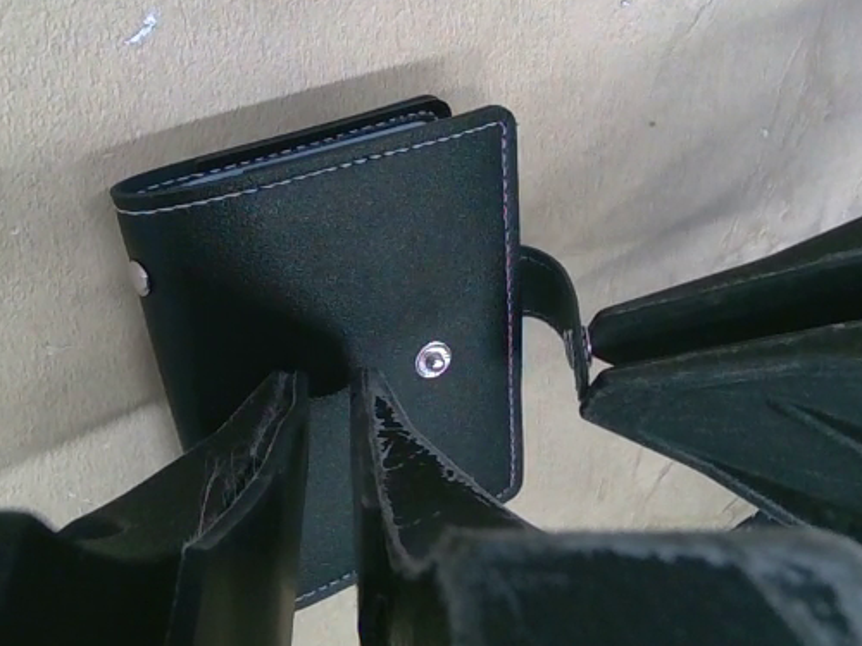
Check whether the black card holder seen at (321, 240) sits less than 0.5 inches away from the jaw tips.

no

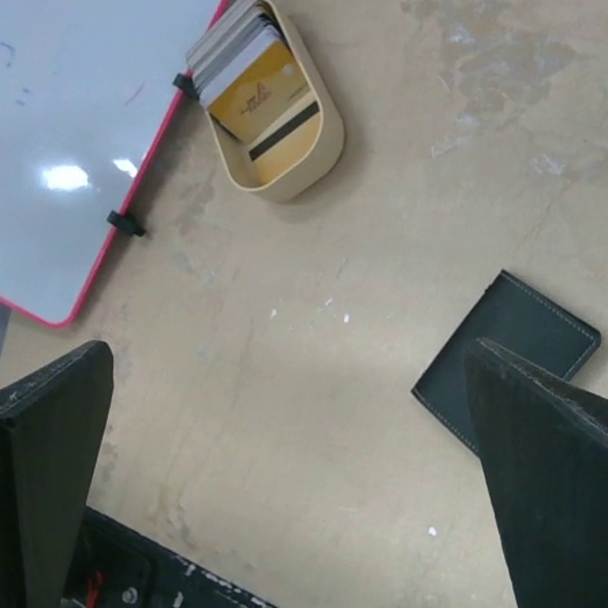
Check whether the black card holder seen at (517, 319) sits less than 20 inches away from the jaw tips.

yes

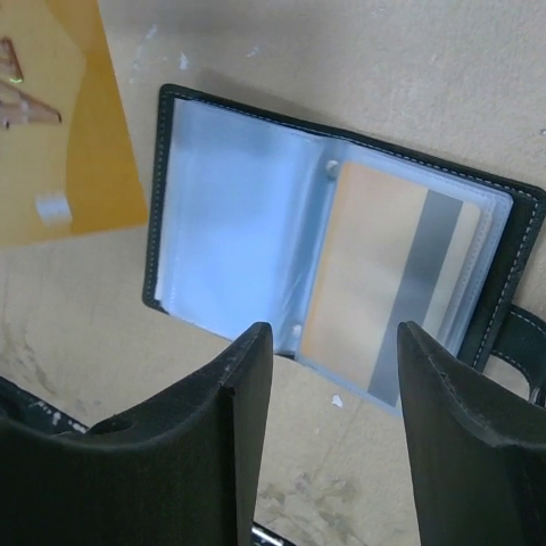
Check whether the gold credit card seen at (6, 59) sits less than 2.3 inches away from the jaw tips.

no

